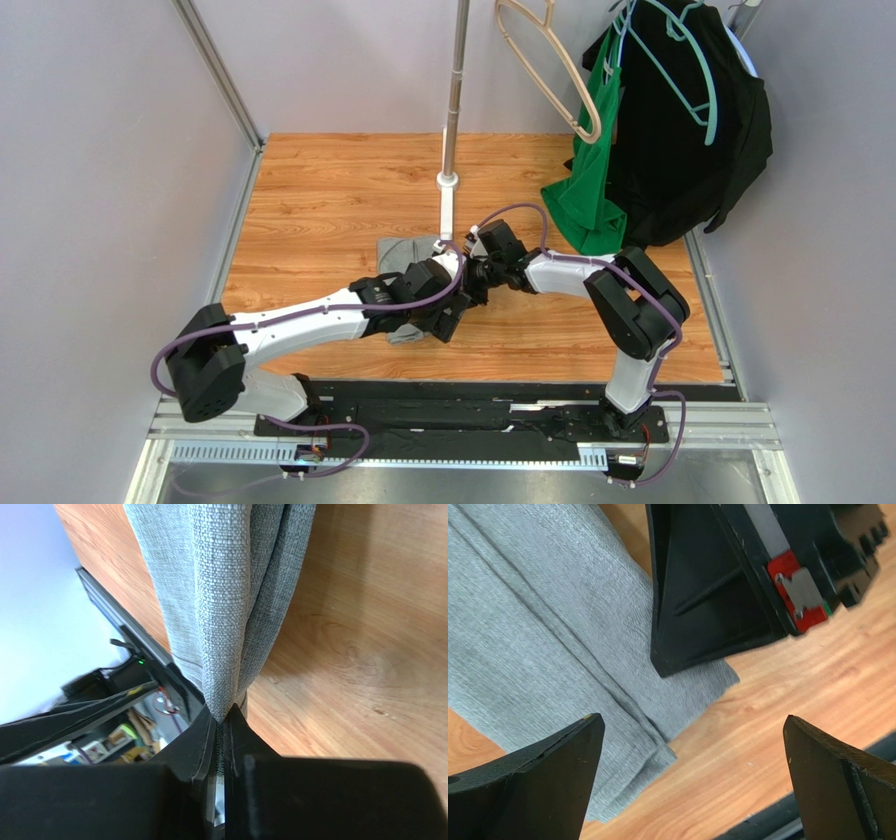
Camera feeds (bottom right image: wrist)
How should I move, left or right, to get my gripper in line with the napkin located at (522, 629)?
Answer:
left
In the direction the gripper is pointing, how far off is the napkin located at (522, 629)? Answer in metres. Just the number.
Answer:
0.070
